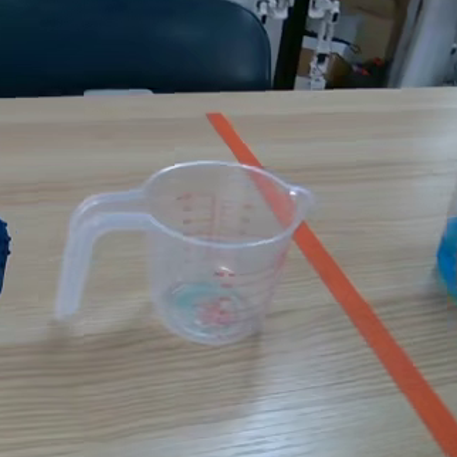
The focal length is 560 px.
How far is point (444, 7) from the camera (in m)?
2.340
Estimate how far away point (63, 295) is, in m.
0.349
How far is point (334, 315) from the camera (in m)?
0.374
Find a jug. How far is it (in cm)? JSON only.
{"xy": [220, 220], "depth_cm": 36.6}
